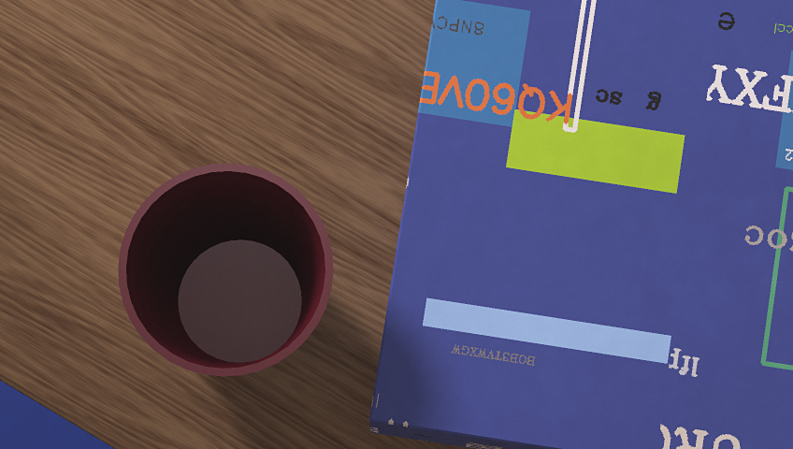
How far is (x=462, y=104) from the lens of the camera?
1.056m

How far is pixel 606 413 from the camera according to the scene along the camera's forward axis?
1037 mm

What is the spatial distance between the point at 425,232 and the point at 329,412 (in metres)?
0.093

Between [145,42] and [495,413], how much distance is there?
0.719ft

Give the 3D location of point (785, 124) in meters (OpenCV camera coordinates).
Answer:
(0.151, -0.039, 1.055)

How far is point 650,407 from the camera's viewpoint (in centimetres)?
103.7

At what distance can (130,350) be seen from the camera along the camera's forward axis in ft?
3.594

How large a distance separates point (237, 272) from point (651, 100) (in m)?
0.182

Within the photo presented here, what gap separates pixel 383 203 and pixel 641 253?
117 millimetres

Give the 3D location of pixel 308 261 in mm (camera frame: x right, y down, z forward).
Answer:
(-34, 14, 1055)

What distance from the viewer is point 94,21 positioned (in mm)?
1117

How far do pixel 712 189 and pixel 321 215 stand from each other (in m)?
0.163

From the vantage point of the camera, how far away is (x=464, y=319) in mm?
1043

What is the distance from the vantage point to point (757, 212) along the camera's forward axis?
1.049m

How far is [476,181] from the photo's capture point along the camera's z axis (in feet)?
3.449

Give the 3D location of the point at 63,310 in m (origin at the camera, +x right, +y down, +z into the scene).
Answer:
(-0.135, 0.035, 1.098)

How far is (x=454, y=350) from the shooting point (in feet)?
3.415

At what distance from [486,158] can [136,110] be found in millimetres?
155
